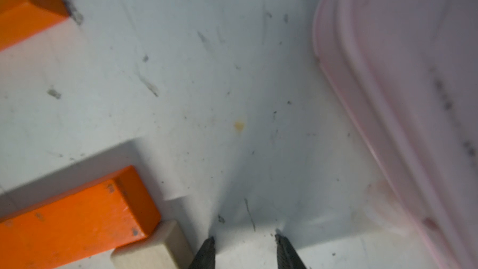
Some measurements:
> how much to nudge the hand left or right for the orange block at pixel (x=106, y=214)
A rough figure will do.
57 millimeters to the left.
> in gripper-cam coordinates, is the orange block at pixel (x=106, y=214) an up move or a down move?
Up.
